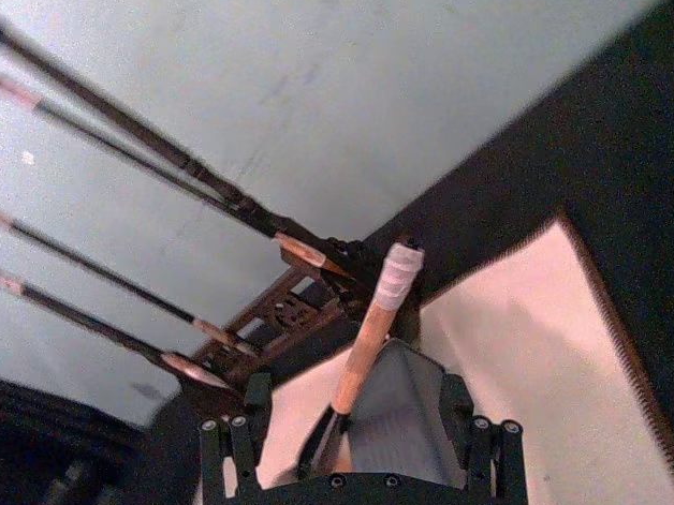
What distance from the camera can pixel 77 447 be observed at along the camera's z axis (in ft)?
3.09

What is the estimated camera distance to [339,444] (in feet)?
0.88

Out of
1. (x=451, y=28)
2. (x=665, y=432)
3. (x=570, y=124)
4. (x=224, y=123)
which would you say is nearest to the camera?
(x=665, y=432)

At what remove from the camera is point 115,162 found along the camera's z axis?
18.71 inches

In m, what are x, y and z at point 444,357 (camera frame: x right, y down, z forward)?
(0.075, 0.073, 0.291)

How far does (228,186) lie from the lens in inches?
10.78

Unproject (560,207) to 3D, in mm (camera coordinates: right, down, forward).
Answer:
(147, -30, 277)

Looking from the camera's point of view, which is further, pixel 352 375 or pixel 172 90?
pixel 172 90

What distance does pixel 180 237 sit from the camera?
0.55m

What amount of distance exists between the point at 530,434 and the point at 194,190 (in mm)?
235

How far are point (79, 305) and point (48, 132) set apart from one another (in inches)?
13.13

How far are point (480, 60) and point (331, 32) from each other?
0.421ft

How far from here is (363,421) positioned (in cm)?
25.4

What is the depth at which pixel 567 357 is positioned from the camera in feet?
0.72

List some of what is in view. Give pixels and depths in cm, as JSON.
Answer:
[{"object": "handle", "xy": [366, 339], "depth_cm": 21.2}]

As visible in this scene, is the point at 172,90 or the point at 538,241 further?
the point at 172,90

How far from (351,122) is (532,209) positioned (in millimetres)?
191

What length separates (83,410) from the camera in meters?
0.97
